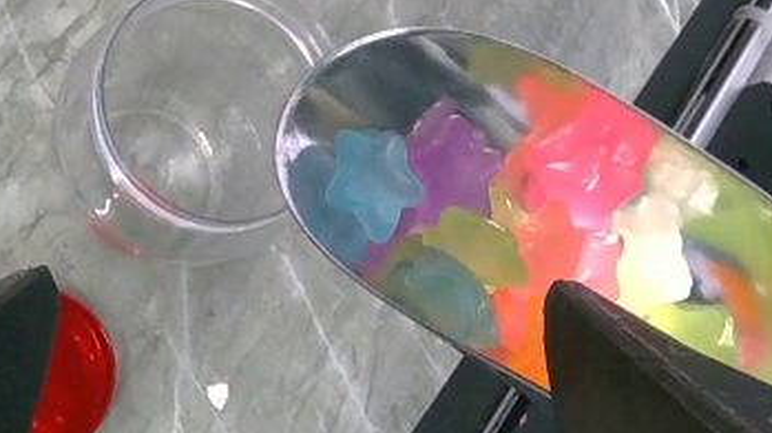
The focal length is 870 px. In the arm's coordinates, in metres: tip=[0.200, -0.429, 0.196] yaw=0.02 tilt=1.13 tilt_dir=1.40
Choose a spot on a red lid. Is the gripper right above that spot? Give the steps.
Red lid: at (80, 387)
Where the gripper would land: (128, 339)
Offset right in the image ≈ -0.016 m
Offset up in the image ≈ -0.018 m
Image right, in the arm's axes = (cos(yaw), sin(yaw)) = (cos(0.02), sin(0.02)) = (1.000, 0.020)
Image up, in the arm's axes = (-sin(yaw), cos(yaw)) = (-0.020, 1.000)
Move = offset right · image right + offset up · image up = -0.016 · (1.000, 0.020) + (-0.018) · (-0.020, 1.000) = (-0.016, -0.018) m
Goal = tip + move = (0.200, -0.429) + (-0.016, -0.018) = (0.184, -0.447) m
Length of the move = √((-0.016)² + (-0.018)²) = 0.024 m
Lined up (within 0.02 m)? 0.024 ≥ 0.02, so no
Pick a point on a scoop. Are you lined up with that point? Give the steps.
Scoop: at (463, 173)
Where the gripper would land: (128, 339)
Offset right in the image ≈ 0.034 m
Offset up in the image ≈ 0.025 m
Image right, in the arm's axes = (cos(yaw), sin(yaw)) = (cos(0.02), sin(0.02)) = (1.000, 0.020)
Image up, in the arm's axes = (-sin(yaw), cos(yaw)) = (-0.020, 1.000)
Move = offset right · image right + offset up · image up = 0.034 · (1.000, 0.020) + 0.025 · (-0.020, 1.000) = (0.034, 0.026) m
Goal = tip + move = (0.200, -0.429) + (0.034, 0.026) = (0.234, -0.403) m
Length of the move = √(0.034² + 0.026²) = 0.043 m
Lined up (within 0.02 m)? 0.043 ≥ 0.02, so no
